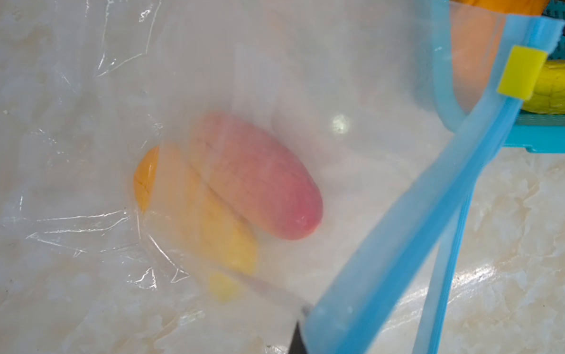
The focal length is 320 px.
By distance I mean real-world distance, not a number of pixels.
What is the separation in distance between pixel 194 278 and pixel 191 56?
0.173 metres

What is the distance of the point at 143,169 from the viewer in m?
0.278

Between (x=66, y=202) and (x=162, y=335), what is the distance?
12.6cm

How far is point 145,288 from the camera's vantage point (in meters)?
0.283

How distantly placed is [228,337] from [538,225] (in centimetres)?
29.8

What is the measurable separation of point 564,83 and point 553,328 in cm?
21.5

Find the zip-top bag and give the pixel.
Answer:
(263, 39)

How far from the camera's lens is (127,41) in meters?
0.275

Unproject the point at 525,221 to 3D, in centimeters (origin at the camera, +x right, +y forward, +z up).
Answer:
(23.2, 28.4, -3.9)

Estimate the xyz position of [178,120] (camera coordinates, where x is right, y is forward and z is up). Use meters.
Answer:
(-0.085, 0.277, 0.045)

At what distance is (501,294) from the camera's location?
28.6cm

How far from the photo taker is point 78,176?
280mm

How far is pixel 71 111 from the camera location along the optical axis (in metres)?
0.278

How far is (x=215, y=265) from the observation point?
279mm

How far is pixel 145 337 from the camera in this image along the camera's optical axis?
0.933 ft
